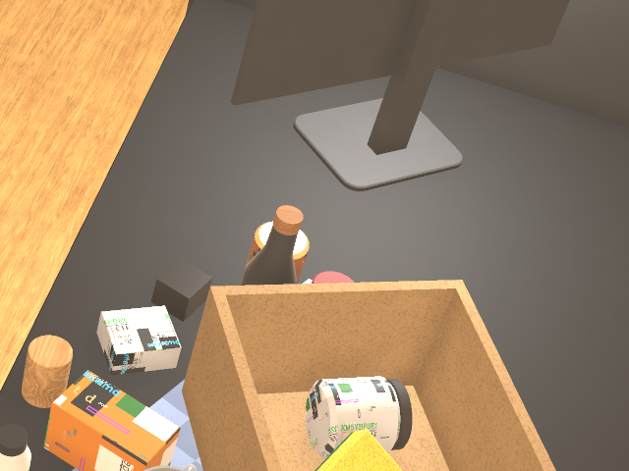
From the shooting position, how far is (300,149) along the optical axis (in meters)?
1.947

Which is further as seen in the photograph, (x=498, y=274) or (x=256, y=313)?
(x=498, y=274)

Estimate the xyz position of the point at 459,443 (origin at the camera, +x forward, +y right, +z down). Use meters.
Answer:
(1.536, 0.164, 0.235)

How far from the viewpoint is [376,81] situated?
2.125 metres

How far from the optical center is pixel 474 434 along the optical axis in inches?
59.19

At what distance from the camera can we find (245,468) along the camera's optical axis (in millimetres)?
1343

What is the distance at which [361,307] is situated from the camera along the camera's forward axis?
1.518 m

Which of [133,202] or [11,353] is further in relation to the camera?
[11,353]

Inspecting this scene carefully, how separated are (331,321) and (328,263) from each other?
0.267 meters

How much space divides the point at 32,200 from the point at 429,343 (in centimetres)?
166.3

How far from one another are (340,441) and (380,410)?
0.056 metres

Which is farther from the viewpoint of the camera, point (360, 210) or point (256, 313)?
point (360, 210)

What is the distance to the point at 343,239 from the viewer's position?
5.980 feet

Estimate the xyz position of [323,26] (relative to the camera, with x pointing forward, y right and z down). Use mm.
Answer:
(1750, 12, -270)

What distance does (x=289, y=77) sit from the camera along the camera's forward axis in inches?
70.12

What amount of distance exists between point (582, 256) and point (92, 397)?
2.639ft

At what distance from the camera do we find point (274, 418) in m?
1.554
